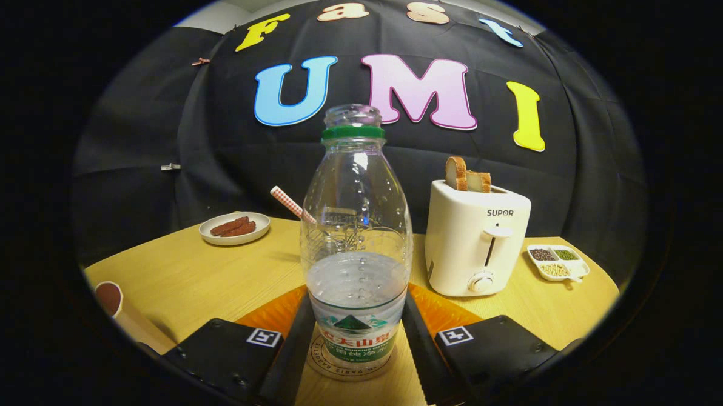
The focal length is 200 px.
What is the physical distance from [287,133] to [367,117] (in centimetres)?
57.3

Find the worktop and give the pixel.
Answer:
(208, 276)

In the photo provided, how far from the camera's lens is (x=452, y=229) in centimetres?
21.4

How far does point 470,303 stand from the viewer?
214 millimetres

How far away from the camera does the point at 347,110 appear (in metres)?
0.09

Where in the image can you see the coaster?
(348, 367)

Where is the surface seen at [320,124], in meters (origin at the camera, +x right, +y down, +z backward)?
(-0.121, -0.268, -0.541)

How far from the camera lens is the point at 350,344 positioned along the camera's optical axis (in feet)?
0.31

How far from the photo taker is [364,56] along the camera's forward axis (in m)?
0.46

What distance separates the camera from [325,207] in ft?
0.31

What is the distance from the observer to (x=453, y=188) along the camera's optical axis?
27.0cm

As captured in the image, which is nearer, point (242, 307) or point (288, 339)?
point (288, 339)

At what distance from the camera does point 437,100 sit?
1.504 feet

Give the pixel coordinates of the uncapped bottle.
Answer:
(356,234)

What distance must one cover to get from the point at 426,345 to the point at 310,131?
616 millimetres

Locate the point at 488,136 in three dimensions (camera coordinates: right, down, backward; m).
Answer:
(0.364, -0.221, -0.456)

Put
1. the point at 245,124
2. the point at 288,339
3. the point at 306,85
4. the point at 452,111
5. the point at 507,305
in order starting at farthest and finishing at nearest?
1. the point at 245,124
2. the point at 306,85
3. the point at 452,111
4. the point at 507,305
5. the point at 288,339

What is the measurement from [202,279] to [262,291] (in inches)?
5.19

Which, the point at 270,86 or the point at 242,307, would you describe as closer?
the point at 242,307

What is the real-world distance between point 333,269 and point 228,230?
19.26 inches
